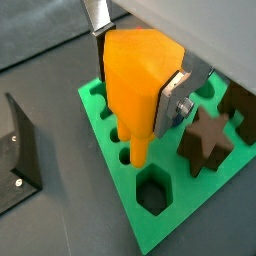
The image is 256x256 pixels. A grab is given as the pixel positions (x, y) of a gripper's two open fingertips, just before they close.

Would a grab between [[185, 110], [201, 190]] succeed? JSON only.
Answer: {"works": true}

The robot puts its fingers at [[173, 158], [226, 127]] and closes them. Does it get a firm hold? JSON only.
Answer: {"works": true}

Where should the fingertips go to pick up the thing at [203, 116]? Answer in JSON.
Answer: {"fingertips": [[179, 129], [230, 170]]}

